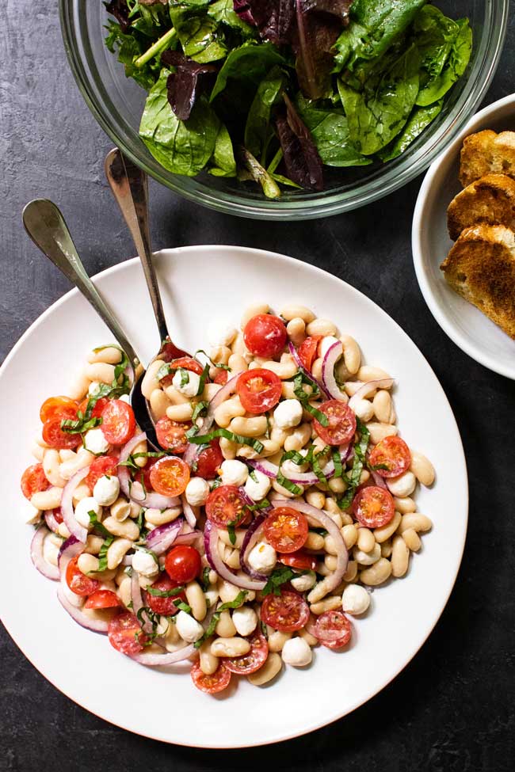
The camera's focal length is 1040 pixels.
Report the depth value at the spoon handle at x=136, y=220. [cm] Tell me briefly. Looks like 59.4 centimeters.
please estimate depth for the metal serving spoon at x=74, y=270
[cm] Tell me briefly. 60.1 centimeters.
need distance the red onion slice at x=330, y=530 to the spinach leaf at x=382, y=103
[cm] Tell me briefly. Around 23.3 centimeters.
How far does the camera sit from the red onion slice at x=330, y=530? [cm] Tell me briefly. The camera is 58.4 centimeters from the red onion slice at x=330, y=530.
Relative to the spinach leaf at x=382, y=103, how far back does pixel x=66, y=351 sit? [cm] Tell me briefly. Something like 9.9 centimeters.
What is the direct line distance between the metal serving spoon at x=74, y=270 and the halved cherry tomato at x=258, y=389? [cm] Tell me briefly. About 12.8 centimeters.
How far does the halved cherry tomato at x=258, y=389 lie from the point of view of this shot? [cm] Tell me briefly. 58.7 centimeters.
